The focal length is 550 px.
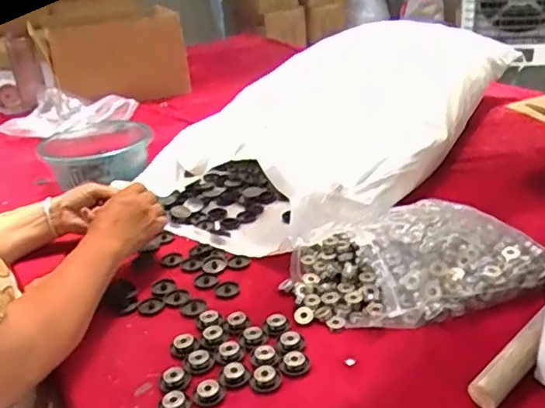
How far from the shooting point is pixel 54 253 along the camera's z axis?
2.749 feet

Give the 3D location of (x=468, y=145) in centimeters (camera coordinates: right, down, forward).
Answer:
(38.4, -11.5, 107.9)

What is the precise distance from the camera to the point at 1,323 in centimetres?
52.1

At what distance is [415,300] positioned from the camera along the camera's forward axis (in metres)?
0.641

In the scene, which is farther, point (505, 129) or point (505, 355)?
point (505, 129)

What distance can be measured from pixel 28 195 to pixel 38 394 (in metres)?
0.566

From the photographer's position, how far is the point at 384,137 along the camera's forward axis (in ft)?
3.544

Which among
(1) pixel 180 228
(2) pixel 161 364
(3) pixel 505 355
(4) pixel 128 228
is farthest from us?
(1) pixel 180 228

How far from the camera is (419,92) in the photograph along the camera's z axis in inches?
45.88

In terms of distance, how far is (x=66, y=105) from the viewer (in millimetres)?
1370

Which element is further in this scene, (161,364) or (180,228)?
(180,228)

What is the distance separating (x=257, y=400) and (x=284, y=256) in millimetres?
243

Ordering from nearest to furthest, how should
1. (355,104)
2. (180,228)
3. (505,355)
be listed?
(505,355) → (180,228) → (355,104)

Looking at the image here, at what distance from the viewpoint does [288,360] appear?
0.587 metres

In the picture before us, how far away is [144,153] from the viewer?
41.00 inches

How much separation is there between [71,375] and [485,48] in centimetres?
103.2

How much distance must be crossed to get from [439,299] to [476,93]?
0.696m

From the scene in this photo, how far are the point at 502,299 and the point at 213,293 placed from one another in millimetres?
355

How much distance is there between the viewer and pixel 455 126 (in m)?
1.018

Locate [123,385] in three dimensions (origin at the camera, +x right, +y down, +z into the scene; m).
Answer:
(-0.157, 0.193, 0.582)

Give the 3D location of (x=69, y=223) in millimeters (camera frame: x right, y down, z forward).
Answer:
(-305, 30, 826)

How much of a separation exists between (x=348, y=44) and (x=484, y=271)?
0.686 m
